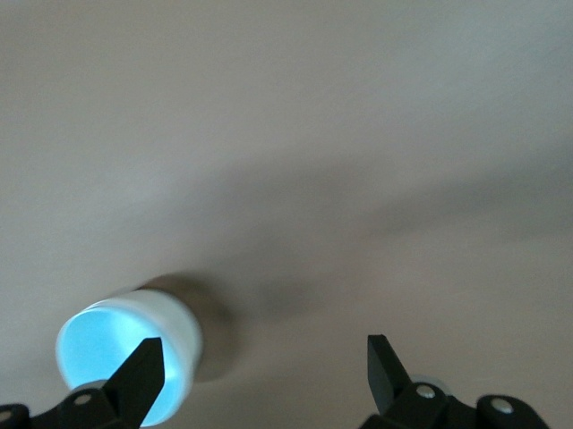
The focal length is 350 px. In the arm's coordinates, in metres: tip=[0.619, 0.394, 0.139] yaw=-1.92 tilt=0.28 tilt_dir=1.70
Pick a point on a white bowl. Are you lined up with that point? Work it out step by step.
White bowl: pixel (187, 332)
Going straight down, the gripper lands at: (314, 247)
Offset right in the image ≈ -0.111 m
Offset up in the image ≈ -0.081 m
Image right, in the arm's axes = (cos(yaw), sin(yaw)) = (cos(-1.92), sin(-1.92)) = (-0.342, -0.940)
Image up, in the arm's axes = (-sin(yaw), cos(yaw)) = (0.940, -0.342)
Move = offset right × image right + offset up × image up = -0.111 × (-0.342, -0.940) + (-0.081) × (0.940, -0.342) = (-0.038, 0.132) m
Target = tip + move = (0.619, 0.394) + (-0.038, 0.132) = (0.581, 0.526) m
Length of the move = √((-0.038)² + 0.132²) = 0.137 m
Lined up (within 0.02 m)? 0.137 ≥ 0.02, so no
